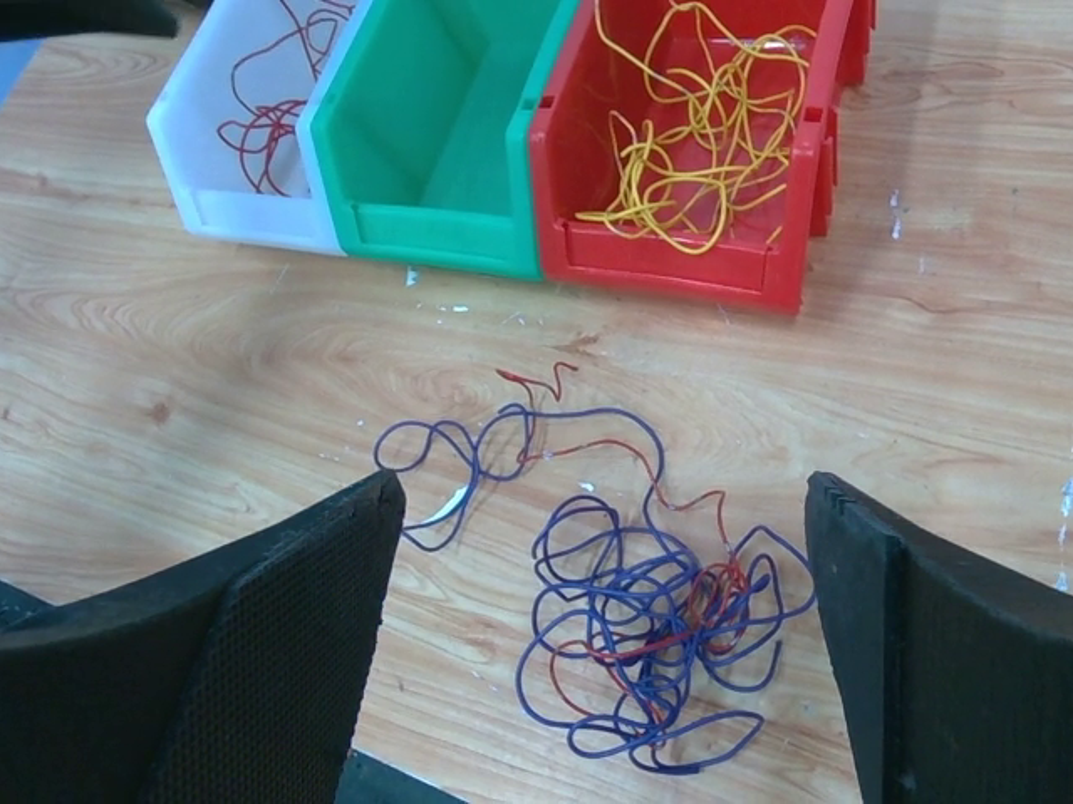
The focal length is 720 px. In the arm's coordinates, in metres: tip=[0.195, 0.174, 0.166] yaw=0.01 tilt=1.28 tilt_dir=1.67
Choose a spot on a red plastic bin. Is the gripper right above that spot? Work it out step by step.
Red plastic bin: pixel (746, 275)
Going straight down, the gripper lands at: (731, 593)
Offset right in the image: about 0.018 m
Offset up in the image: about 0.122 m
Image right, in the arm's axes = (cos(yaw), sin(yaw)) = (cos(0.01), sin(0.01)) = (1.000, 0.010)
Image up, in the arm's axes = (-sin(yaw), cos(yaw)) = (-0.010, 1.000)
Move = offset right * image right + offset up * image up = 0.018 * (1.000, 0.010) + 0.122 * (-0.010, 1.000) = (0.017, 0.122) m
Goal = tip + move = (0.195, 0.174) + (0.017, 0.122) = (0.212, 0.296) m
Length of the move = sqrt(0.017^2 + 0.122^2) = 0.123 m
Lined up (within 0.02 m)? 0.123 >= 0.02, so no
